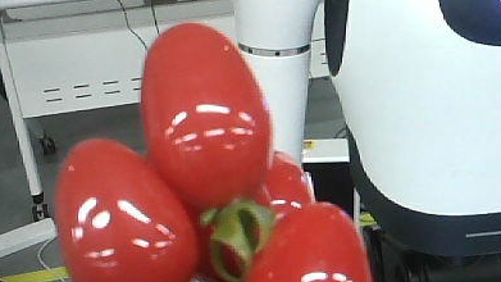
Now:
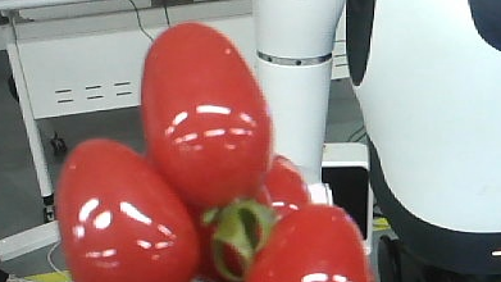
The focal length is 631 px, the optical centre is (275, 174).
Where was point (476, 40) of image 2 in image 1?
[445, 30]
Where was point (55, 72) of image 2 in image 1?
[44, 71]
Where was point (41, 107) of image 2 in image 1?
[30, 106]
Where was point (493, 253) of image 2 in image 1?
[467, 235]
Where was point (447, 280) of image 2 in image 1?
[425, 264]
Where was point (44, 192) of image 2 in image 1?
[33, 191]
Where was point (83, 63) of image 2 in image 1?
[72, 62]
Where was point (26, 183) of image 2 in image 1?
[16, 182]
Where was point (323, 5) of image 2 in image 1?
out of view
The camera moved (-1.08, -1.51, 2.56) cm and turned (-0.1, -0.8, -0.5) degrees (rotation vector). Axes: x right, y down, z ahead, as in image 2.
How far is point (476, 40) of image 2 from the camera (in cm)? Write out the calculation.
Same point in image 1: (445, 30)
Lens distortion: small
With the camera's turn undone = (445, 30) rotated by (0.1, 0.8, 0.5) degrees = (456, 30)
Parallax in x = 456 - 476 = -20 px
Pixels from centre = 456 - 275 = 181 px
Depth = (focal length * move right - pixels from centre * move ahead) / parallax = (631 * (-1.08) - 181 * 2.56) / (-20) = (-681.48 - 463.36) / (-20) = -1144.84 / (-20) = 57.2 cm
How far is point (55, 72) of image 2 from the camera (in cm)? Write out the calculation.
Same point in image 1: (44, 71)
Lens distortion: small
With the camera's turn undone = (44, 71) rotated by (0.1, 0.8, 0.5) degrees = (55, 68)
Parallax in y = 68 - 72 = -4 px, too small to triangulate
Depth by eye ≈ 210.2 cm
